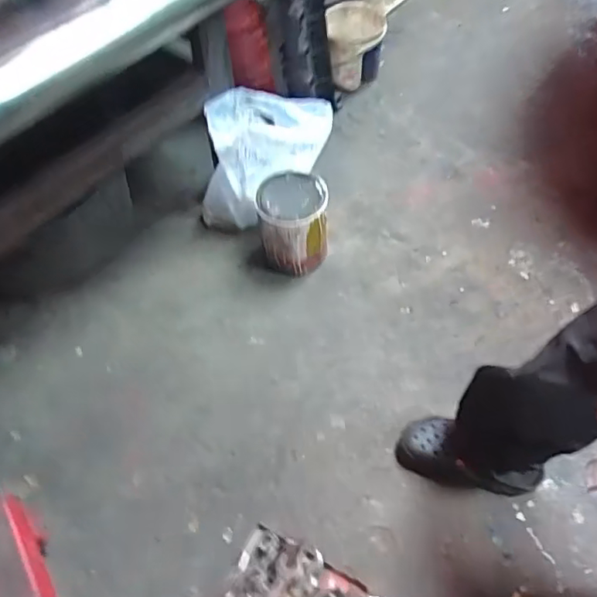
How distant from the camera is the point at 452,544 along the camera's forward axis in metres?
1.046

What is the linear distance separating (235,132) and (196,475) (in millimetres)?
770

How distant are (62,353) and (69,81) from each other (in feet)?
2.048

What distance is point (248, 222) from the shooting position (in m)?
1.451

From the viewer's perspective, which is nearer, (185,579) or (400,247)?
(185,579)

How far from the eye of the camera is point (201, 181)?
1.588 m

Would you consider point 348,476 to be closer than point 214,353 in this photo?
Yes

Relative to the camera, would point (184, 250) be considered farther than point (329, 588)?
Yes

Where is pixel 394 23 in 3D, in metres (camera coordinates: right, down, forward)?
(0.340, -0.968, 1.840)

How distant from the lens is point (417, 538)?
41.26 inches

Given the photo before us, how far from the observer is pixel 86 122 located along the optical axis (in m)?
1.060

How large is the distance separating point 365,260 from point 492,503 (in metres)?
0.622

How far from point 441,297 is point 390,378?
243 millimetres

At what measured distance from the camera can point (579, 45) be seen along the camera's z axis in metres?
1.801

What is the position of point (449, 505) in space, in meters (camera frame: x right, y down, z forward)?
(0.302, 0.409, 1.086)

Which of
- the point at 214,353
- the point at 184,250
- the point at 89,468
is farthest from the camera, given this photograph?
the point at 184,250

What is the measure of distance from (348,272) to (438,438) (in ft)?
1.523

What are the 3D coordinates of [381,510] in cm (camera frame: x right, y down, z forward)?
(16.3, 41.2, 107.0)

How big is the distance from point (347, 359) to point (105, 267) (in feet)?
2.104

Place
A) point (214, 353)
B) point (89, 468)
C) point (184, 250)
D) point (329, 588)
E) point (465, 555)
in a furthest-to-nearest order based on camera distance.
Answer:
point (184, 250) → point (214, 353) → point (89, 468) → point (465, 555) → point (329, 588)

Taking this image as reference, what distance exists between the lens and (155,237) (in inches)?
55.12

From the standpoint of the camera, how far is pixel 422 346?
125.9 cm

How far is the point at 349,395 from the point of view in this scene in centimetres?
120.5
